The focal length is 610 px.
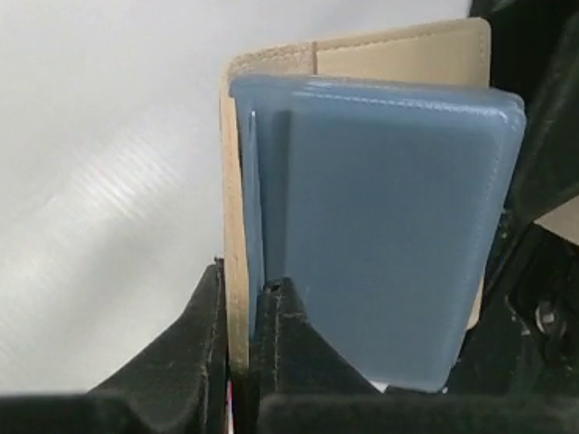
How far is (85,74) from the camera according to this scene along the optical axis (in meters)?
0.379

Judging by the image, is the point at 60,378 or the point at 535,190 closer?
the point at 535,190

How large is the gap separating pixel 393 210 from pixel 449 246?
0.017 meters

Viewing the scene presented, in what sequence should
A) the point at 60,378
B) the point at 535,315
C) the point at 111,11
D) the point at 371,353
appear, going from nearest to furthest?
the point at 371,353
the point at 60,378
the point at 111,11
the point at 535,315

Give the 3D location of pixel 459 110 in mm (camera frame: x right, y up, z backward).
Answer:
(38, 24, -138)

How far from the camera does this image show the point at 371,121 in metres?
0.141

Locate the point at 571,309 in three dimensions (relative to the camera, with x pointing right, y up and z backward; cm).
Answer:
(22.5, -7.3, -48.6)

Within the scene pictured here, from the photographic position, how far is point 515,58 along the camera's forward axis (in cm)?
18.5

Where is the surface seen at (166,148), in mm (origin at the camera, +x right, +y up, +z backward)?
(-77, 44, -387)

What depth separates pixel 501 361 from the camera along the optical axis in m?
0.451

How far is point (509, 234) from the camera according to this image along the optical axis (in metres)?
0.500

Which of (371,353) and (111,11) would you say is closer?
(371,353)

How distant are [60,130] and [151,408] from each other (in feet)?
1.050

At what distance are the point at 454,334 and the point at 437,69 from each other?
0.073 meters

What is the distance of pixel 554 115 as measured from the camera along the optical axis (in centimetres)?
15.2

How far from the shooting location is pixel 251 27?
1.471ft

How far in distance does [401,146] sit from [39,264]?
9.90 inches

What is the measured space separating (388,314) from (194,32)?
0.316 meters

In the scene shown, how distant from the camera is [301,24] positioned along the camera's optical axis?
47.1cm

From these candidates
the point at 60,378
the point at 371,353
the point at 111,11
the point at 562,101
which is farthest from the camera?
the point at 111,11

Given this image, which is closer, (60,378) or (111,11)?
(60,378)

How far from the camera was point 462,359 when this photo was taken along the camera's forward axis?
1.434 feet

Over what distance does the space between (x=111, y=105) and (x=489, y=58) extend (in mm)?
265
